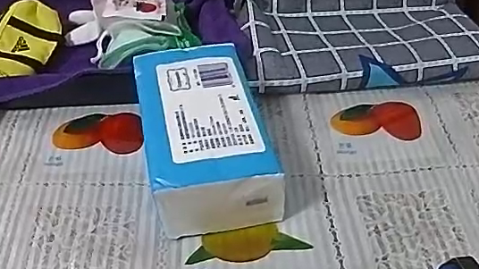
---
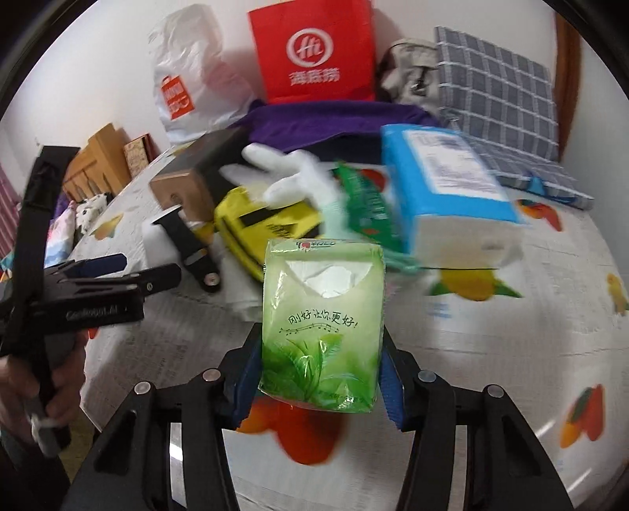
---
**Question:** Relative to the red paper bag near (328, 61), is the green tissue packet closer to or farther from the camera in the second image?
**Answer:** closer

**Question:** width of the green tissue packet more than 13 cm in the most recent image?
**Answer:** no

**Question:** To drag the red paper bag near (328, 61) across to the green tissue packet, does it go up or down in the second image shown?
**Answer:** down

